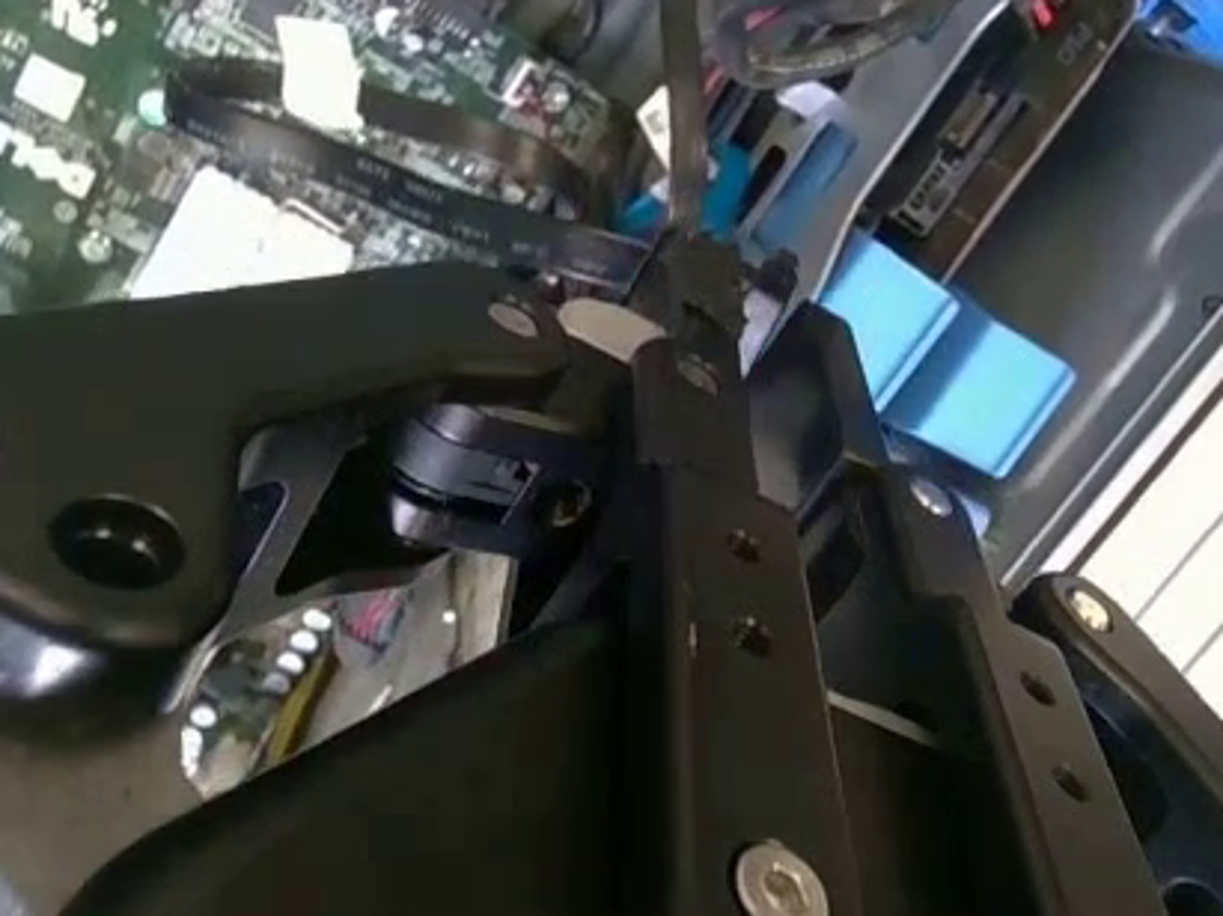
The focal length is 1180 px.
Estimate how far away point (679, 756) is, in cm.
7.0
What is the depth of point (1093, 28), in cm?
19.1
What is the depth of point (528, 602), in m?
0.113
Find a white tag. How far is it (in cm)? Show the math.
Location: (322, 75)
Endpoints: (284, 75), (361, 75)
Apparent span = 361 − 284 = 77 px
Physical span ≈ 1.3 cm
Distance from the camera = focal length × physical span ÷ apparent span = 1180 × 1.3 ÷ 77 = 19.9 cm
